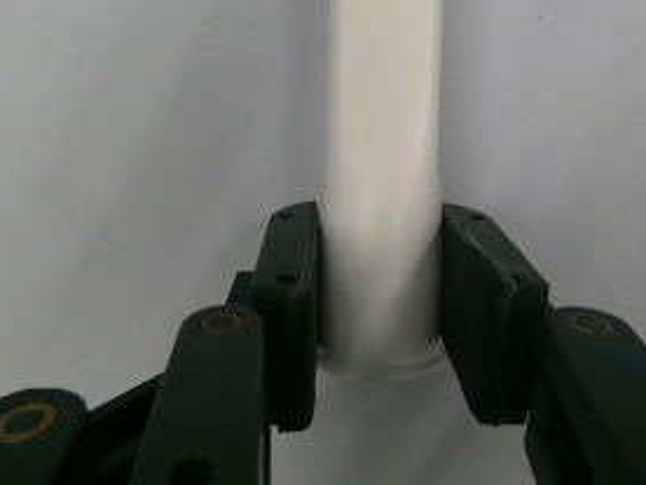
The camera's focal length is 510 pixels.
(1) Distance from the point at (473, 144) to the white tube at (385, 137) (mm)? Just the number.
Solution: 29
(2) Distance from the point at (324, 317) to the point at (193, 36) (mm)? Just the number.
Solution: 65
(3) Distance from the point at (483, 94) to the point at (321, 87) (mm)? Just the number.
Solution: 33
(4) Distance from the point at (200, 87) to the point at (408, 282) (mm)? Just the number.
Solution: 61
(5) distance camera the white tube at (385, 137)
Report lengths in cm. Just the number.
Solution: 8.5
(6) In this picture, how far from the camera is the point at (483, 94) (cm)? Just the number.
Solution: 10.3
